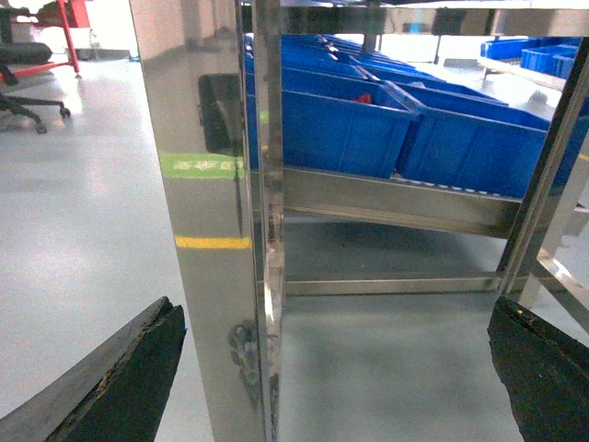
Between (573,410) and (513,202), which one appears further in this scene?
(513,202)

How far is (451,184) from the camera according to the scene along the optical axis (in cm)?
90.5

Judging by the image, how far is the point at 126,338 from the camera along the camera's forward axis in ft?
0.258

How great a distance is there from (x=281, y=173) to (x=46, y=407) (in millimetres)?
632

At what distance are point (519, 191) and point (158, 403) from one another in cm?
103.5

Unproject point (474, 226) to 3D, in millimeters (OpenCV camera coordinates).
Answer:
(427, -10, 907)

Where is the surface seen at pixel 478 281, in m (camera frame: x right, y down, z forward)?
(0.450, 0.130, 0.936)

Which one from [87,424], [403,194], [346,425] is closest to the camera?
[87,424]

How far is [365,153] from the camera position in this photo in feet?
2.763

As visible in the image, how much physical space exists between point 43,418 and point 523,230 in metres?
0.948

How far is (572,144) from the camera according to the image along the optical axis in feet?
2.289

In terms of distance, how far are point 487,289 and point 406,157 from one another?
0.410m

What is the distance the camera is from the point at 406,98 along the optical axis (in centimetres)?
88.7

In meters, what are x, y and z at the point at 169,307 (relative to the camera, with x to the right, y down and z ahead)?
(-0.034, 0.020, 0.095)

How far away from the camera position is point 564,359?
75mm

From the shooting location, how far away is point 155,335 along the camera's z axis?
84 mm

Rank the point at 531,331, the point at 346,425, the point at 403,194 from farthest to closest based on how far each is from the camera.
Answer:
the point at 403,194 > the point at 346,425 > the point at 531,331

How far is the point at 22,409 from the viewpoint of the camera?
0.063 meters

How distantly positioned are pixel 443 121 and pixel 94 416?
0.869 m

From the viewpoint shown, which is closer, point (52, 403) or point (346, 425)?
point (52, 403)

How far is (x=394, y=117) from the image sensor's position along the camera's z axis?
79.6 cm

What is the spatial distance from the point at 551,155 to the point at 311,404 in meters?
0.692

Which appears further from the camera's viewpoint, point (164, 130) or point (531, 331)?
point (164, 130)
